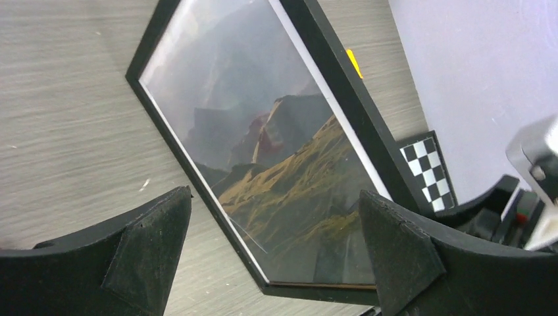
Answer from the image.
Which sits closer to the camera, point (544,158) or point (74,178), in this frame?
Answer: point (544,158)
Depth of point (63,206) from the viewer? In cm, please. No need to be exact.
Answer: approximately 41 cm
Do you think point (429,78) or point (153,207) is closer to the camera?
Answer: point (153,207)
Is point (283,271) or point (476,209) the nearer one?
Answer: point (476,209)
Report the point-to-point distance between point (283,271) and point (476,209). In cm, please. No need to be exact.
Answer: approximately 29 cm
